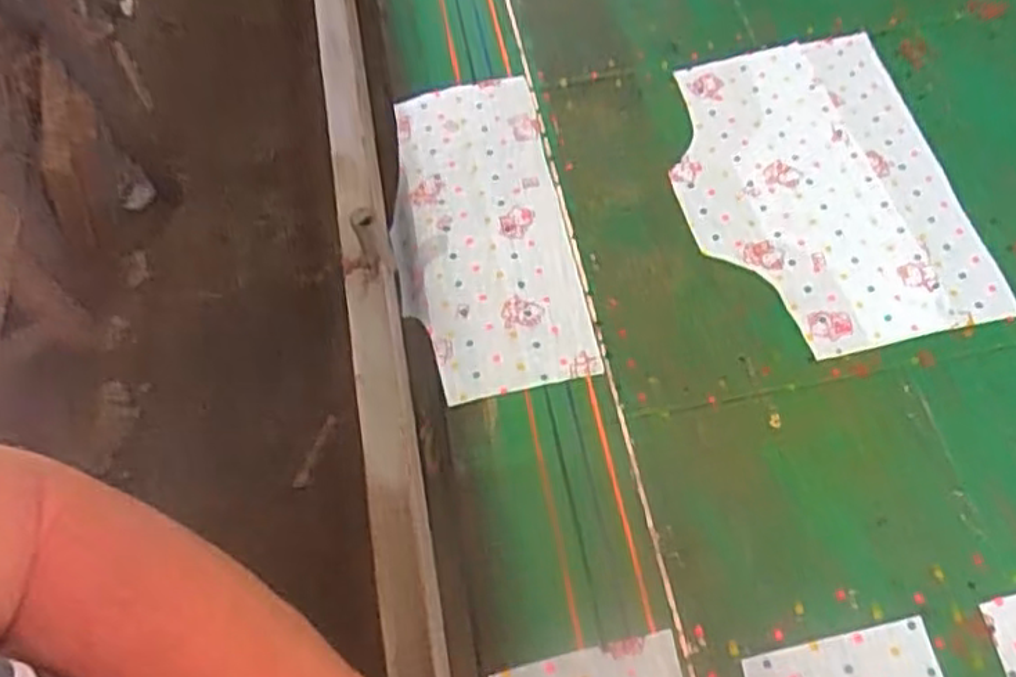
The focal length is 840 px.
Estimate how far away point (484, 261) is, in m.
0.69
